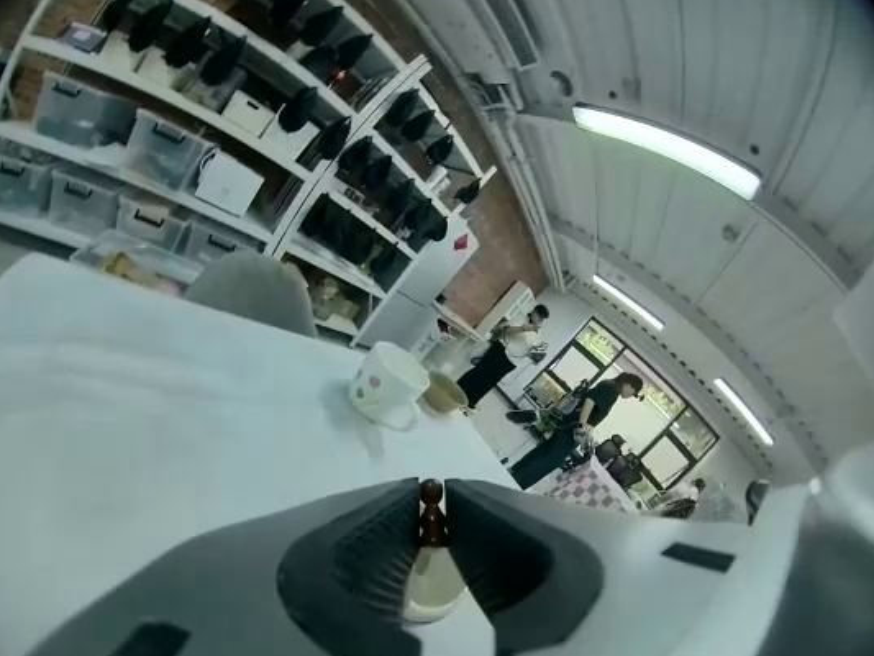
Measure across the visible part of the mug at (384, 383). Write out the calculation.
True span ≈ 10.4 cm
Edge pixels: (357, 367), (416, 402)
Apparent span = √((416 − 357)² + (402 − 367)²) = 69 px
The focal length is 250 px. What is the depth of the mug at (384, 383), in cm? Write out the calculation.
Distance = focal length × true span / apparent span = 250 × 10.4 / 69 = 37.7 cm
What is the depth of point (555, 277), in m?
4.95
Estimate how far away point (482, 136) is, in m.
2.27
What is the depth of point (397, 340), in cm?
297.9
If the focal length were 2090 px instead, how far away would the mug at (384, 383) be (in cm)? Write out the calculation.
Distance = focal length × true span / apparent span = 2090 × 10.4 / 69 = 315.0 cm
